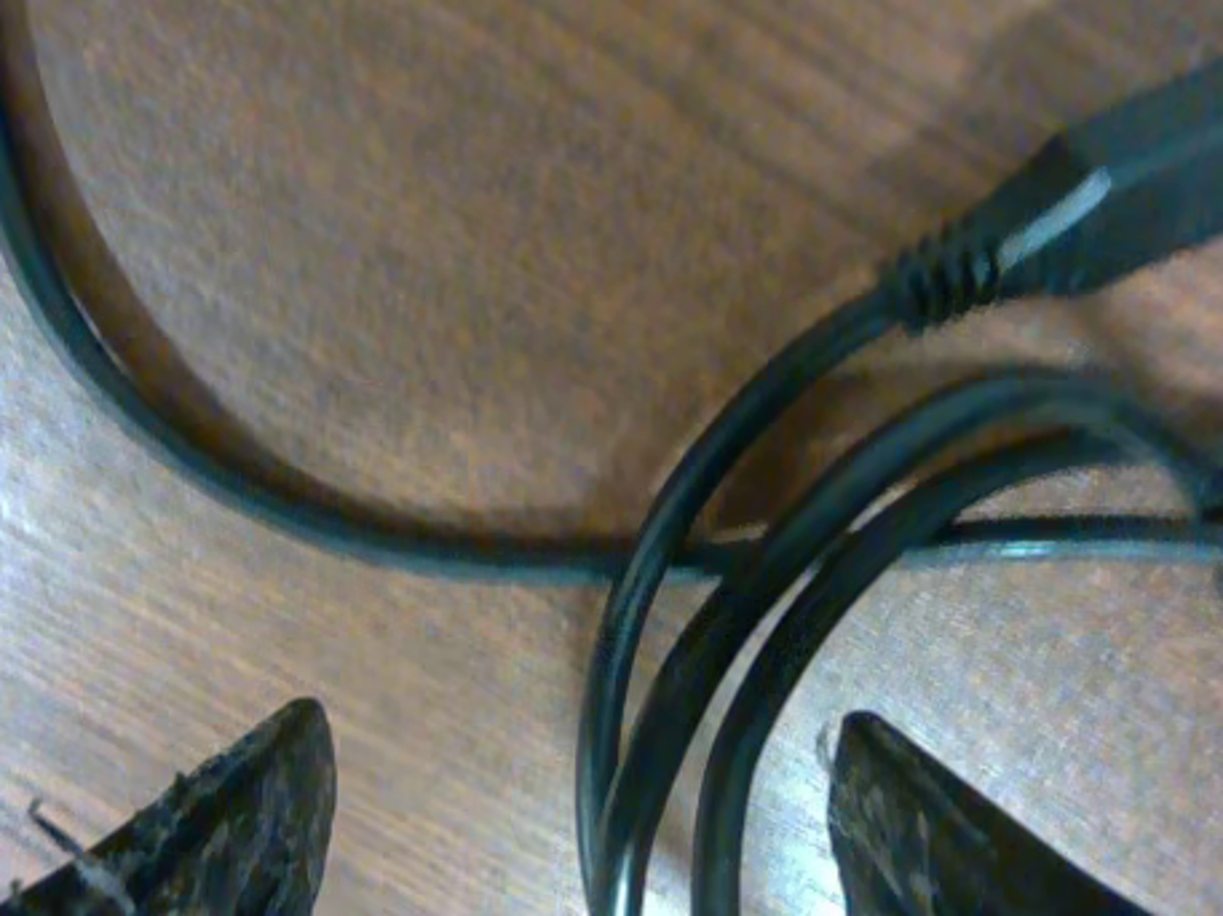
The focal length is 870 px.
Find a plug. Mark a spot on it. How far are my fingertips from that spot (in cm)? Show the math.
Where the fingertips would meet: at (587, 751), depth ≈ 9.5 cm
Plug: at (1160, 175), depth ≈ 9.6 cm
Forward = object depth − fingertip depth = 9.6 − 9.5 = 0.1 cm
Right of the fingertips ≈ 6.4 cm
Down from the fingertips ≈ -6.4 cm
Total distance = √(forward² + right² + down²) = √(0.1² + 6.4² + (-6.4)²) = 9.1 cm
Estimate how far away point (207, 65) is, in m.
0.118
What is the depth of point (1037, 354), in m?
0.114
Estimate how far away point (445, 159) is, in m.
0.117
